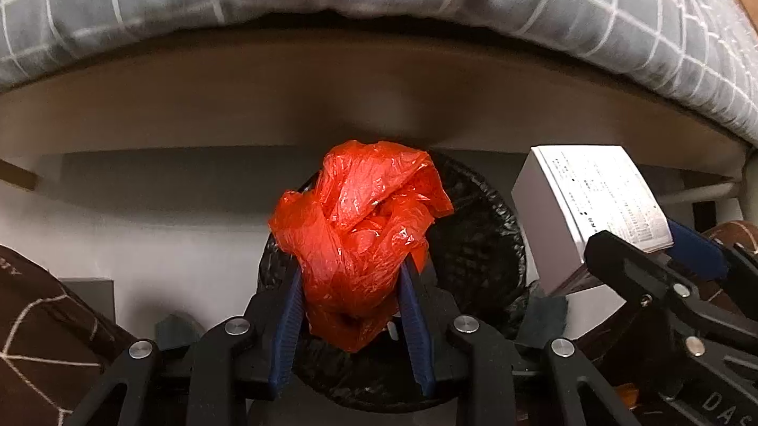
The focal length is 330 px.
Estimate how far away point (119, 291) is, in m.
0.50
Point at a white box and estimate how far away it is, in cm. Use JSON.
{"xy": [571, 193], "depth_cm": 12.6}
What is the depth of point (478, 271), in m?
0.37
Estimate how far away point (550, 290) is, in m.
0.13
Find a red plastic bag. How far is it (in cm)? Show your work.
Location: (351, 231)
Edge pixels: (305, 311), (401, 145)
Span in pixels = √((401 - 305)² + (311 - 145)²) = 192 px
Actual span ≈ 7.4 cm
Depth = focal length · actual span / span in pixels = 330 · 7.4 / 192 = 12.7 cm
